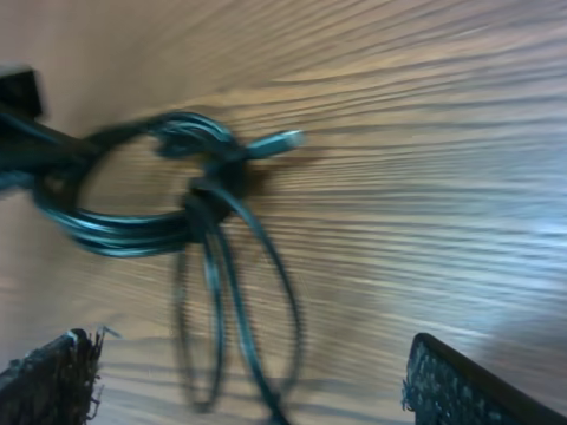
Taking depth into account, what's the distance between the point at column 360, row 274 and the point at column 253, row 92 in cm? Digits only.
13.7

What's the depth of the point at column 253, row 92 in this frame in cm? Digits only.
24.8

The point at column 70, row 396 from the point at column 389, row 244, distance in cm? Digits only.
14.1

camera to the point at column 90, row 30 distance pls
Measure in cm. Digits only.
41.4

